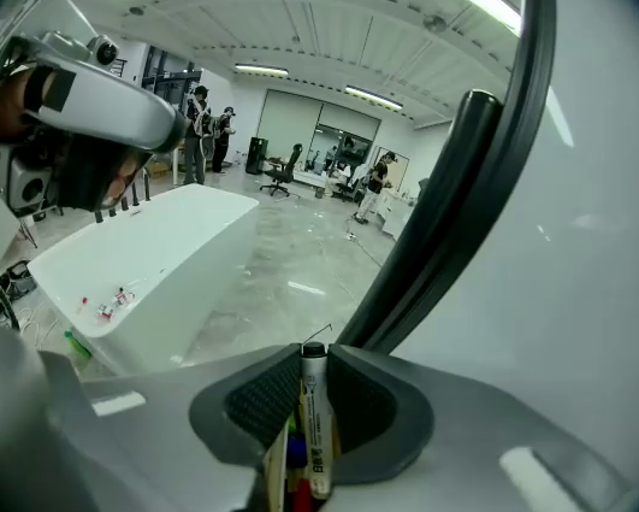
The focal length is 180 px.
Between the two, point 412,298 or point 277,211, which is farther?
point 277,211

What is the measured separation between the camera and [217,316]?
1.20 meters

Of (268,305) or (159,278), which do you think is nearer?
(159,278)

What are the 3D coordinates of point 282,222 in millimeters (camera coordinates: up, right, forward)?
(516, -570, 2713)

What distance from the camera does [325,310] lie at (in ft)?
5.04

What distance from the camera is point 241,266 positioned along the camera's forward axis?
5.073ft

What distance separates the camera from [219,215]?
113.1 centimetres

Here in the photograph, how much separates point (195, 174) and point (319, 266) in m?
3.21

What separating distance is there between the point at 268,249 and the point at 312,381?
2.03 metres

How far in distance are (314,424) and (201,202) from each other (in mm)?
1526

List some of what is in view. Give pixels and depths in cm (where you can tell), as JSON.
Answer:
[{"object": "cream holder", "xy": [277, 500]}, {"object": "marker", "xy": [317, 425], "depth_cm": 9.4}]

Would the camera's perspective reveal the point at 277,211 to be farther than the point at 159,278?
Yes

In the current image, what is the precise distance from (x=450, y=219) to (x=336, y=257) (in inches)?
88.05

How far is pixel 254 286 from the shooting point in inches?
60.64

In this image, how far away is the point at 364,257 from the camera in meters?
2.51

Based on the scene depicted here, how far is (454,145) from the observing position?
2.41 inches

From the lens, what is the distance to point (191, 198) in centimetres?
123.6

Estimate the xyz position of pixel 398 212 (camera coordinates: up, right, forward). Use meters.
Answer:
(0.936, 1.709, 3.666)
